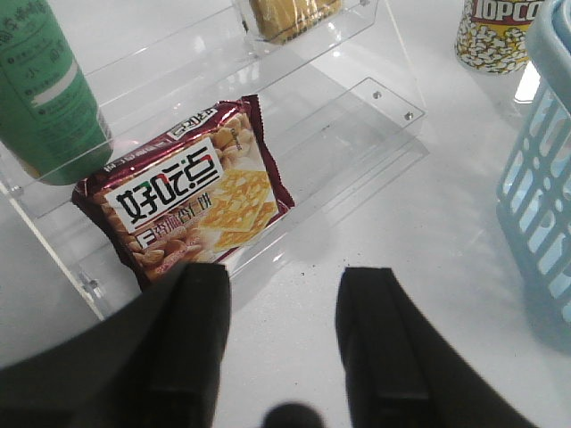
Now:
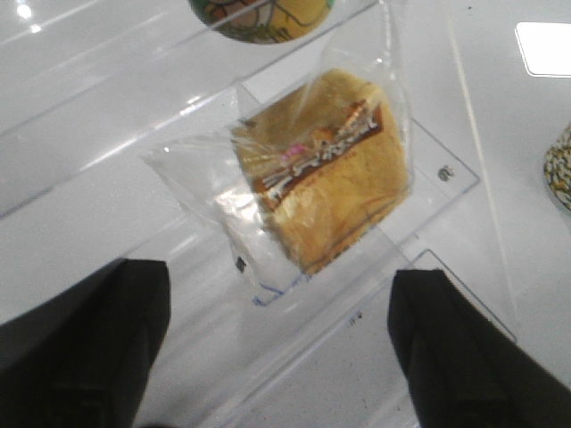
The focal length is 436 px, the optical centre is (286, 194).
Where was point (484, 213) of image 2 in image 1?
[413, 74]
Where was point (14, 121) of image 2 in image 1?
[89, 46]
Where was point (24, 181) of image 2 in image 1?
[99, 75]
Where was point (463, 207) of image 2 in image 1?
[399, 72]
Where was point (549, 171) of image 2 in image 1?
[456, 45]
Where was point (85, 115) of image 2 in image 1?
[136, 40]
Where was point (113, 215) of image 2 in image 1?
[160, 88]
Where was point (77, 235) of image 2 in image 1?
[137, 99]
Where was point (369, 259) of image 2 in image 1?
[334, 101]
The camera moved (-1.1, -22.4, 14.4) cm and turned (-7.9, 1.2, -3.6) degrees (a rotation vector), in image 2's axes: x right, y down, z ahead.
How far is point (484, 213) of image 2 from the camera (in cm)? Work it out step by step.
Match in image 1: (413, 74)
Lens distortion: small
Corrected for the turn = (413, 74) rotated by (7.9, -1.2, 3.6) degrees = (418, 16)
Disparity in y = 16 − 213 = -197 px
Pixels from centre = 16 − 194 = -178 px
Depth = (focal length × move down − pixels from centre × move ahead) ÷ disparity = (436 × (-22.4) − (-178) × 14.4) ÷ (-197) = (-9766.4 − (-2563.2)) ÷ (-197) = -7203.2 ÷ (-197) = 36.6 cm
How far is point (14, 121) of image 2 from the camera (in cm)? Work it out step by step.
Match in image 1: (89, 46)
Lens distortion: small
Corrected for the turn = (89, 46) rotated by (7.9, -1.2, 3.6) degrees = (78, -40)
Disparity in y = -40 − 121 = -161 px
Pixels from centre = -40 − 194 = -234 px
Depth = (focal length × move down − pixels from centre × move ahead) ÷ disparity = (436 × (-22.4) − (-234) × 14.4) ÷ (-161) = (-9766.4 − (-3369.6)) ÷ (-161) = -6396.8 ÷ (-161) = 39.7 cm
